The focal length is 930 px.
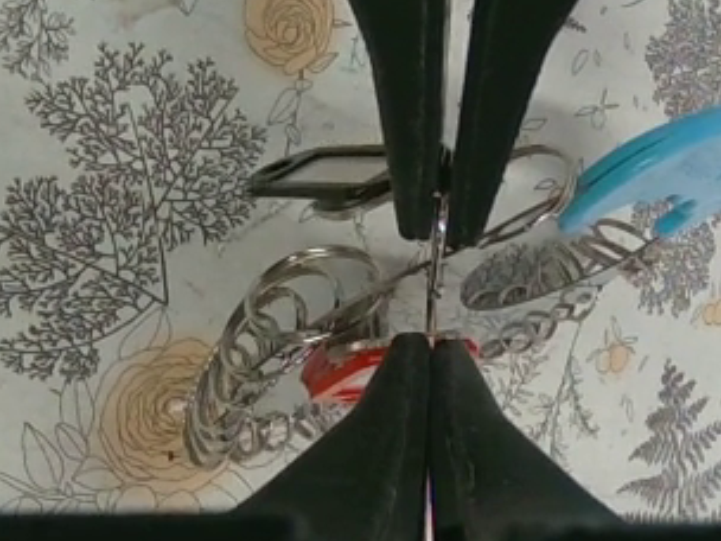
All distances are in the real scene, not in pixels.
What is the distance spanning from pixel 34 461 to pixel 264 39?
117 mm

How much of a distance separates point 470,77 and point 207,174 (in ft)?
0.440

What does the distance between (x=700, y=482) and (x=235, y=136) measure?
0.791 ft

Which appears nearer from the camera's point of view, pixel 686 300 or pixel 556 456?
pixel 556 456

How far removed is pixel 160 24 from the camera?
0.737 ft

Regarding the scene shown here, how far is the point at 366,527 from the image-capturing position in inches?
2.98

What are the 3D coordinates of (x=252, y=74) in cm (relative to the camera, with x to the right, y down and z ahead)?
(-2.7, -5.0, 23.9)

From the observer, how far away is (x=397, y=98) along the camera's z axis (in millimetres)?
115

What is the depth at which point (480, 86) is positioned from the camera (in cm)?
11.1

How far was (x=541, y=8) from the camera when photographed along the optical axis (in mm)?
100

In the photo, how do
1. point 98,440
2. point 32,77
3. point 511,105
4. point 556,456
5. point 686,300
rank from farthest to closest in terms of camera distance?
point 686,300 → point 556,456 → point 98,440 → point 32,77 → point 511,105

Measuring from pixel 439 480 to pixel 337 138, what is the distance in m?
0.173

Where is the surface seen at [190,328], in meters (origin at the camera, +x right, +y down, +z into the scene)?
(-0.042, 0.015, 0.240)

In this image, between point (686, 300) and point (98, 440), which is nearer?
point (98, 440)

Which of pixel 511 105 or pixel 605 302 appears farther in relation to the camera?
pixel 605 302

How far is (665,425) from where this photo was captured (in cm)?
34.7

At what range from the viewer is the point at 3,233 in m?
0.213

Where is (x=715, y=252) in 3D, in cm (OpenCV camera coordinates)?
(13.8, -0.7, 35.0)

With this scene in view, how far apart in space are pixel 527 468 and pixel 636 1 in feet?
0.845

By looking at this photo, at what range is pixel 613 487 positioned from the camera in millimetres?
336

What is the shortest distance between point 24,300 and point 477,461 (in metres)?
0.153

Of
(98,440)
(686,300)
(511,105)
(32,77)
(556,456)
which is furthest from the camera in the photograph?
(686,300)

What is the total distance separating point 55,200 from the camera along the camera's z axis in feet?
0.714
